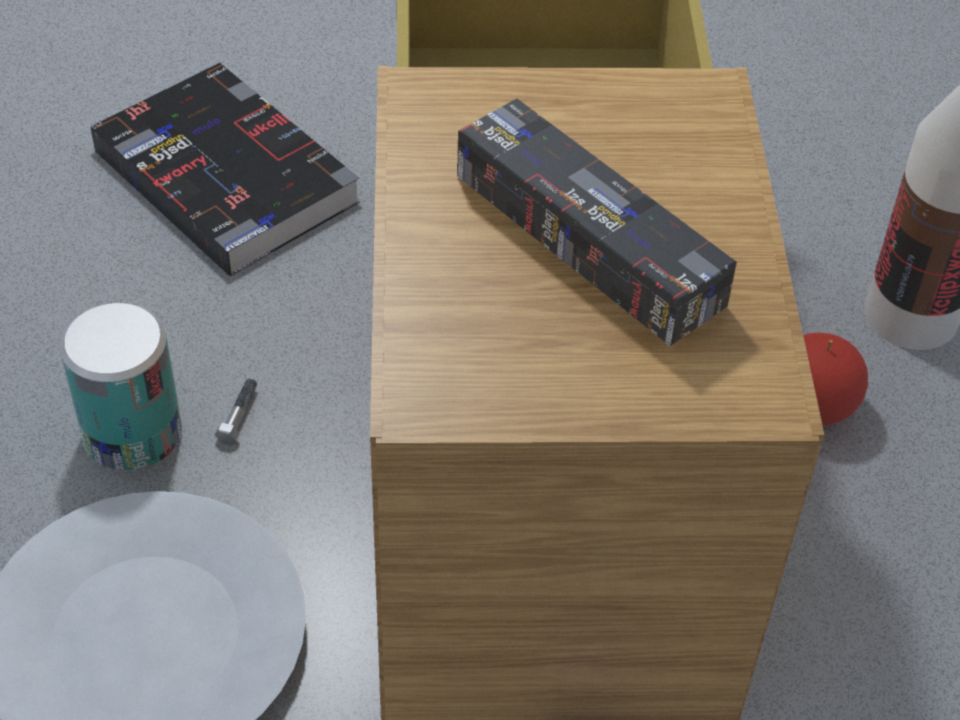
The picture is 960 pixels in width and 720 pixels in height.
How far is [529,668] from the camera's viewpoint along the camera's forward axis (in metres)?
1.01

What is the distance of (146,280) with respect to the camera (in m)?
1.34

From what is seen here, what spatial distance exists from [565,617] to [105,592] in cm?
35.4

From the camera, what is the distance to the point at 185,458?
47.98 inches

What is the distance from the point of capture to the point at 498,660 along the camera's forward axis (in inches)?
39.37

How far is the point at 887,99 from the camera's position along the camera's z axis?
4.974 ft

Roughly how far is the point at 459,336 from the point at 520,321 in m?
0.04

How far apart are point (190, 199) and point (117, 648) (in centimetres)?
41.6

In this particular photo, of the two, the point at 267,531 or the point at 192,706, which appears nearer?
the point at 192,706

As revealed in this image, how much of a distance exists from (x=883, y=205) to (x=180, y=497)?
0.66 meters

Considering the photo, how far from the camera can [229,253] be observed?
52.31 inches

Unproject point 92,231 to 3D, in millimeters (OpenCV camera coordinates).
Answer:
(-326, -108, 1374)

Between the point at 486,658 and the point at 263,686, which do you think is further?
the point at 263,686

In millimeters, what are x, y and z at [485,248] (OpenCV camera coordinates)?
(3, -63, 930)

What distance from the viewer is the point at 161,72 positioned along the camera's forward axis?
151.4 centimetres

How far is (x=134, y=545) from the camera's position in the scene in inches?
45.56

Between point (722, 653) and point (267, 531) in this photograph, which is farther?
point (267, 531)

